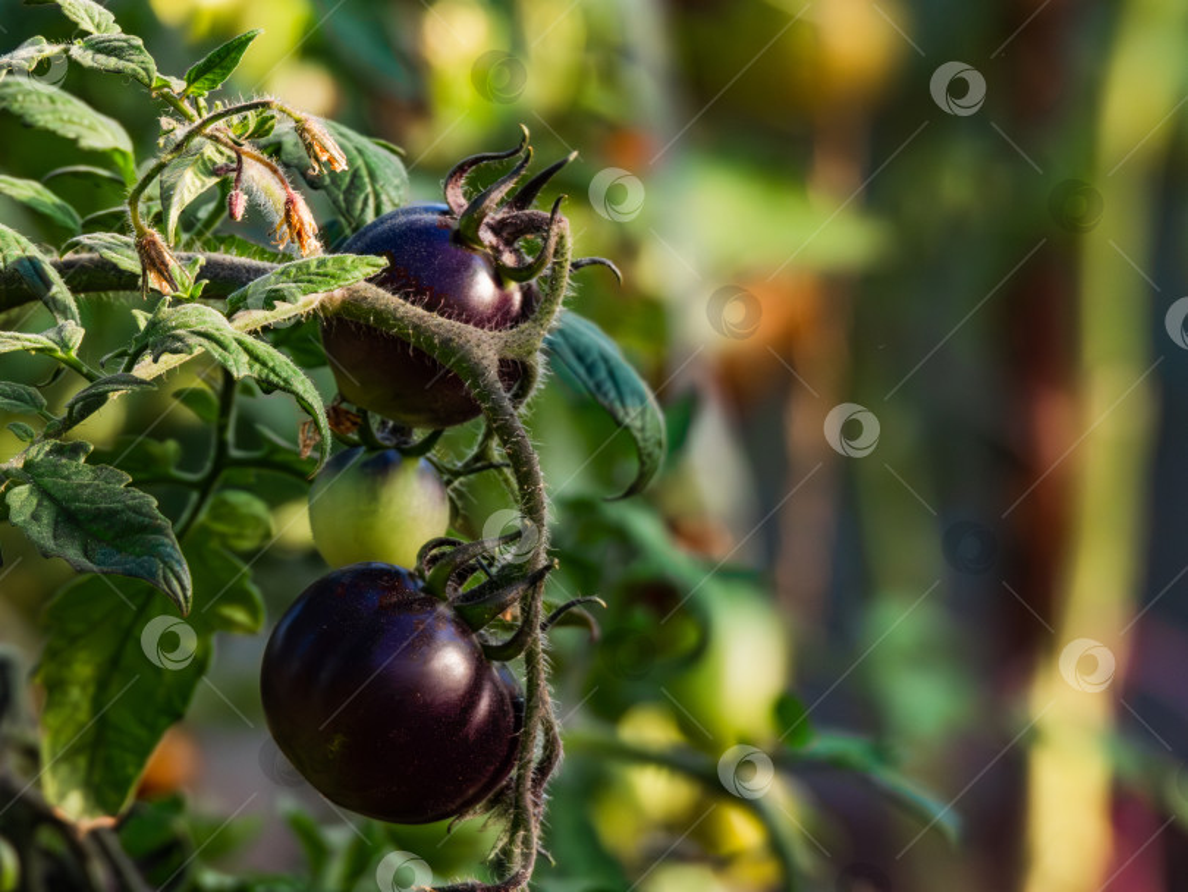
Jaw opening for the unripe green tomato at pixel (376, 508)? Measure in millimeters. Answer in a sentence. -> The real width of the unripe green tomato at pixel (376, 508) is roughly 23 mm.
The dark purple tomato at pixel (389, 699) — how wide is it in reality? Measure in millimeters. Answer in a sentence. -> The true width of the dark purple tomato at pixel (389, 699) is 41 mm.
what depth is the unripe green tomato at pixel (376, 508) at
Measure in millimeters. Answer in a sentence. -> In camera coordinates, the unripe green tomato at pixel (376, 508) has a depth of 351 mm.
